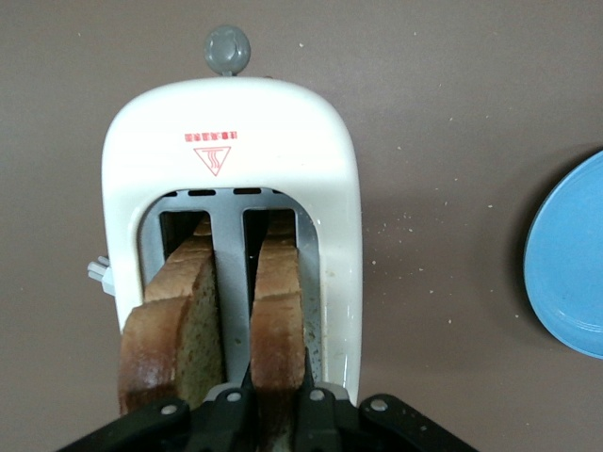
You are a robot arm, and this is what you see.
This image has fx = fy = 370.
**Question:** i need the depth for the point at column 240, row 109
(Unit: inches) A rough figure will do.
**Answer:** 6 inches.

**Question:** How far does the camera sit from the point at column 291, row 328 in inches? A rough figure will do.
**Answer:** 5 inches.

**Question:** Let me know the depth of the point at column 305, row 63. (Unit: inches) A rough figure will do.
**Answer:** 12 inches.

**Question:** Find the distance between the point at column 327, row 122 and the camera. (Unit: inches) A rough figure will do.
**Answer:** 7 inches.

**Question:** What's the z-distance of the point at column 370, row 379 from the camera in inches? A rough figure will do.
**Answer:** 15 inches.

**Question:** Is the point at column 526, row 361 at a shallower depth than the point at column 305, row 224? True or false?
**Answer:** False.

